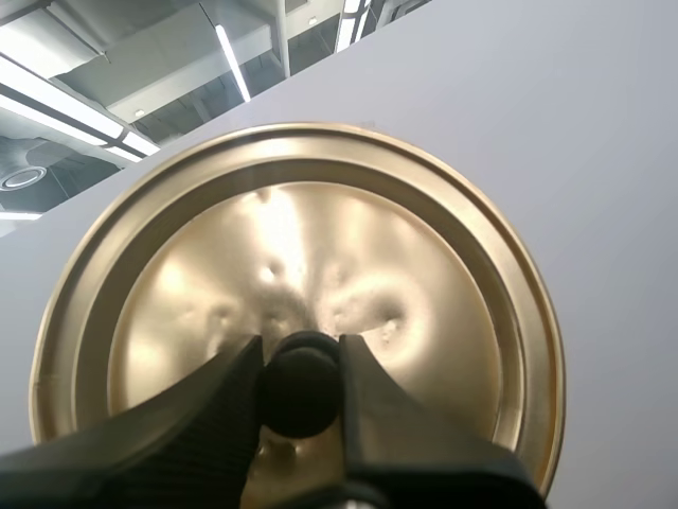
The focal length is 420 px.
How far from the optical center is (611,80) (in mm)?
426

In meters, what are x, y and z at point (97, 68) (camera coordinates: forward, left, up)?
(1.520, 0.914, 0.669)

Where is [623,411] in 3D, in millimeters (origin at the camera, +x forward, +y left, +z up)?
(393, -269, -157)

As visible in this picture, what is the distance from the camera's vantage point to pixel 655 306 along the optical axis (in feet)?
1.285

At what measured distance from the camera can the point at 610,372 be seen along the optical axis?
15.38 inches

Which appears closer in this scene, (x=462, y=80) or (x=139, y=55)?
(x=462, y=80)

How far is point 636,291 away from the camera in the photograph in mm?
391

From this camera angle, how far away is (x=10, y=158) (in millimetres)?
1363

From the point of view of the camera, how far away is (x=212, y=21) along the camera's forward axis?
4.913 ft

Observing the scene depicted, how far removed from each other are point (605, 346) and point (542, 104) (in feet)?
0.813

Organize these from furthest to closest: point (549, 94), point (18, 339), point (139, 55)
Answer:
point (139, 55)
point (549, 94)
point (18, 339)

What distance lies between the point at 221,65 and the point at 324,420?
6.042 ft

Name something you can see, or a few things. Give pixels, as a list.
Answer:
- golden lid (318,244)

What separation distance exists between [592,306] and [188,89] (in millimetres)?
1785

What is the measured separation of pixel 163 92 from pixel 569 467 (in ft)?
6.100

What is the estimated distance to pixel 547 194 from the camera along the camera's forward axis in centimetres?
40.4

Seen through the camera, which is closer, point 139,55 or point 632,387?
point 632,387

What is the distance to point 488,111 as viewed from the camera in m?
0.421
